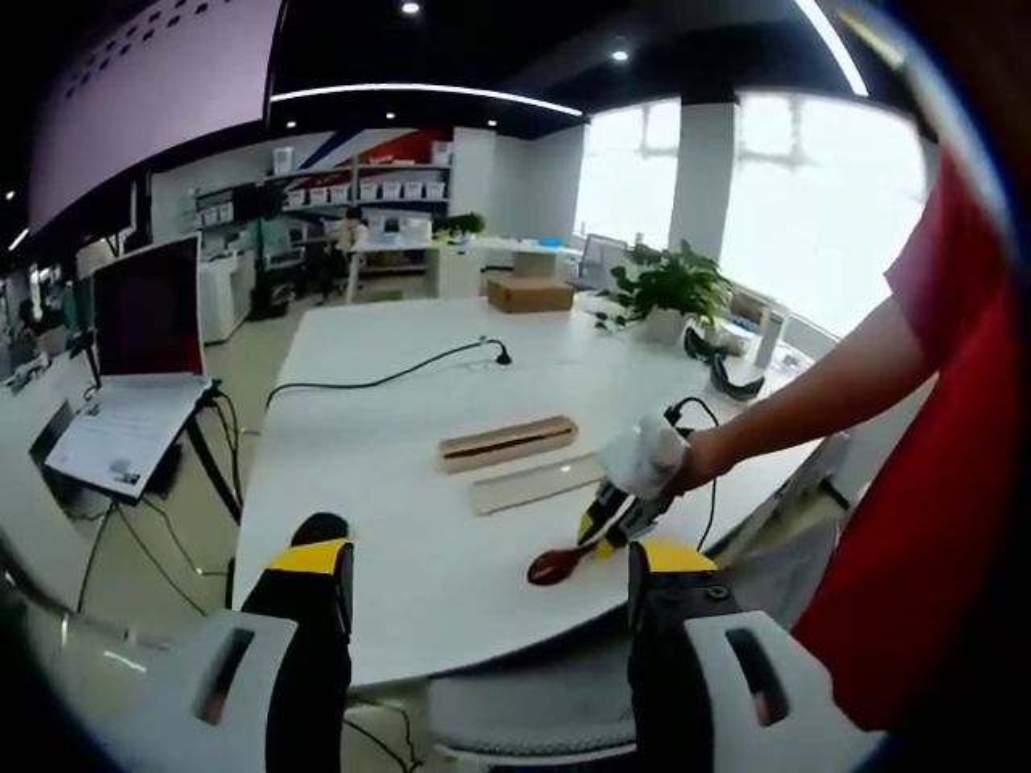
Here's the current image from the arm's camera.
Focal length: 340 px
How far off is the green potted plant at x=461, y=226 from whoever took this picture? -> ~326.3 centimeters.
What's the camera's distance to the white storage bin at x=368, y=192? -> ~440.2 centimeters.
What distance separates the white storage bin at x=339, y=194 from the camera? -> ~425.6 centimeters.
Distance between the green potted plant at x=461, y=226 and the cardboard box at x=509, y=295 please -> ~257.3 centimeters.
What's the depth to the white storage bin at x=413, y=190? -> ~465.1 centimeters.
